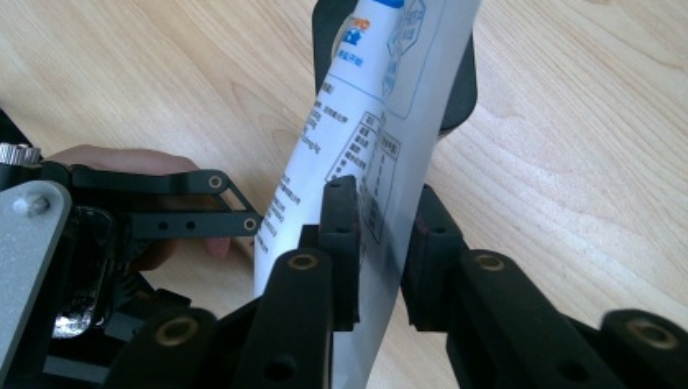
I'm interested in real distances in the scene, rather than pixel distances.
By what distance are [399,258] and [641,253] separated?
0.229 metres

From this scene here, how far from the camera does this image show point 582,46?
0.776ft

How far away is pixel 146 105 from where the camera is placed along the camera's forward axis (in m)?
0.255

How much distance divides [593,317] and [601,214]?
0.067 m

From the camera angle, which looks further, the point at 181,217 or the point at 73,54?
the point at 73,54

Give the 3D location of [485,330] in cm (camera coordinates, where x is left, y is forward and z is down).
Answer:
(-2.4, 6.1, 2.3)

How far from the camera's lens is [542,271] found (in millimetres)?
232

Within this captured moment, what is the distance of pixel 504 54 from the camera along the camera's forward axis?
24.0cm

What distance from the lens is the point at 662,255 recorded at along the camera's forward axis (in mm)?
228

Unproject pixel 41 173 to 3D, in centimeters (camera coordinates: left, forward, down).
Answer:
(10.7, 12.5, -0.8)

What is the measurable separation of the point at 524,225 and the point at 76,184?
0.242m

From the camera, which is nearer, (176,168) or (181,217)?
(181,217)

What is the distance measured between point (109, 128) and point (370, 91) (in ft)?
0.725

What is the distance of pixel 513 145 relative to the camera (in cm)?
23.7

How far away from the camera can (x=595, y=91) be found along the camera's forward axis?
0.235m

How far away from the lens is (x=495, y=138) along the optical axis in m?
0.238

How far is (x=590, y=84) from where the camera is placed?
0.771 feet

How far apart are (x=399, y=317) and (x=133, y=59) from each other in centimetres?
26.3

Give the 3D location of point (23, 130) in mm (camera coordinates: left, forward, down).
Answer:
(237, 262, -48)

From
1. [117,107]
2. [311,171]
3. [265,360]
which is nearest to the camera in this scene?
[265,360]

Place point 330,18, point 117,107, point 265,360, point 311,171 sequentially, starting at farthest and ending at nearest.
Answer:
point 117,107 → point 330,18 → point 311,171 → point 265,360

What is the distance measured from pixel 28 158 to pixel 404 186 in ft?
0.429
